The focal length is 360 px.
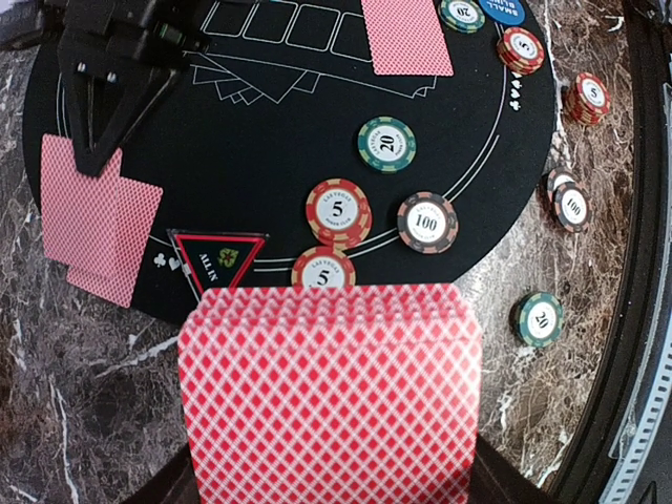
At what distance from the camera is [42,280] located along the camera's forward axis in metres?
0.227

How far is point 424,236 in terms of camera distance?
22.3 centimetres

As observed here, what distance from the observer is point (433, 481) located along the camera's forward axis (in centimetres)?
6.7

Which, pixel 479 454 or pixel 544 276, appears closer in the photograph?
pixel 479 454

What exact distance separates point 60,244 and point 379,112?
0.238m

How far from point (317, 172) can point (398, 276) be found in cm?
8.7

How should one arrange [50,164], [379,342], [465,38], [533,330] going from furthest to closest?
1. [465,38]
2. [533,330]
3. [50,164]
4. [379,342]

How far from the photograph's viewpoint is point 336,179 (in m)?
0.235

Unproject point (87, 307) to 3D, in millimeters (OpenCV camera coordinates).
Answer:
(-179, 40, 227)

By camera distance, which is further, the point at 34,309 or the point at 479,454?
the point at 34,309

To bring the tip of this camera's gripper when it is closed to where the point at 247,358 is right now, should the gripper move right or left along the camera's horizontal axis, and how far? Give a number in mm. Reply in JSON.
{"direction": "left", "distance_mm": 18}

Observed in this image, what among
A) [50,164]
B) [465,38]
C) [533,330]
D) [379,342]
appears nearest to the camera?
[379,342]

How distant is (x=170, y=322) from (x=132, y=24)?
182 mm

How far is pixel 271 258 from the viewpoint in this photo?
0.230 metres

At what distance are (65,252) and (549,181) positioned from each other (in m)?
0.348

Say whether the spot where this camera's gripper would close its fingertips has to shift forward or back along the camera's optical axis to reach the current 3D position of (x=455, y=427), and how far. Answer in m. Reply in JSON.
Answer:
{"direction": "back", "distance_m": 0.025}

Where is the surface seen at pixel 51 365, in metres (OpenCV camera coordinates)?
(-0.222, 0.091, 0.222)

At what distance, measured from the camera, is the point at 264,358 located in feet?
0.220

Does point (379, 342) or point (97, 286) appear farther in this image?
point (97, 286)

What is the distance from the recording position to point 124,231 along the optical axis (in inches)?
9.00

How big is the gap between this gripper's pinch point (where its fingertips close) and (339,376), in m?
0.039

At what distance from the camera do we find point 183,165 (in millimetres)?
234

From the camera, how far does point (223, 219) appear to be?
0.759 feet

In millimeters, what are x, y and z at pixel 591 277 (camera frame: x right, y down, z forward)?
(214, 20, 237)

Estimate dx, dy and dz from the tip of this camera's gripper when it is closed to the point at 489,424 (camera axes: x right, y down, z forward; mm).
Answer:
(118, 72, 135)

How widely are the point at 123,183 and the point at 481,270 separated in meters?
0.263

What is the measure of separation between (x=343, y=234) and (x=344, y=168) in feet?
0.150
